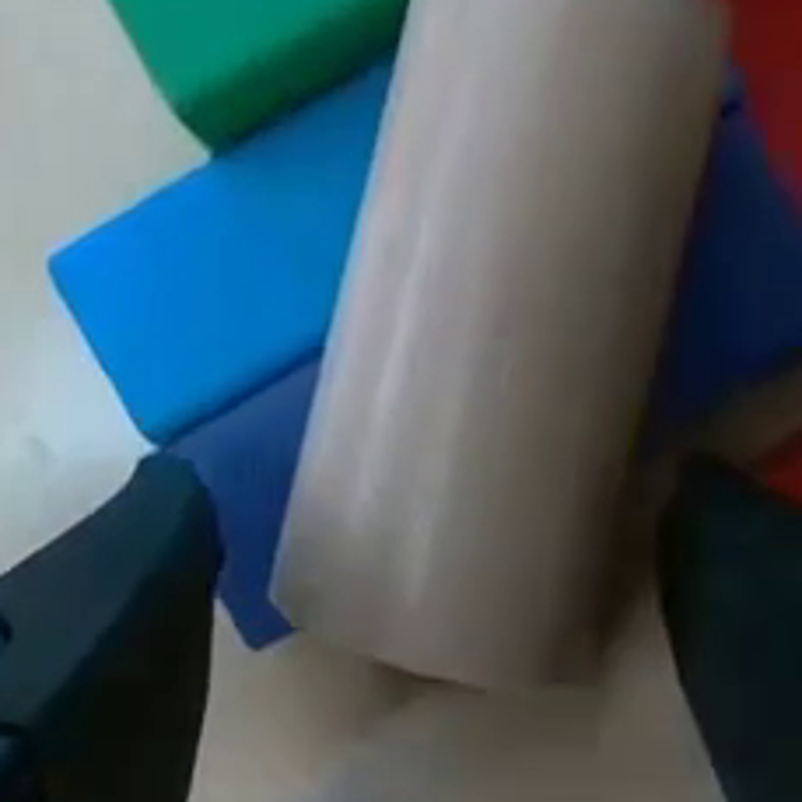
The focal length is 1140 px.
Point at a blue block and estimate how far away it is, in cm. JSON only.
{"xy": [215, 288], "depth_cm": 12.1}
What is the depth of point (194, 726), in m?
0.093
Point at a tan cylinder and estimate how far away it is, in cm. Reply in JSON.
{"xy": [495, 309], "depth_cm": 9.3}
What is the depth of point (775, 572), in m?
0.081
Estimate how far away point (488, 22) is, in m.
0.096
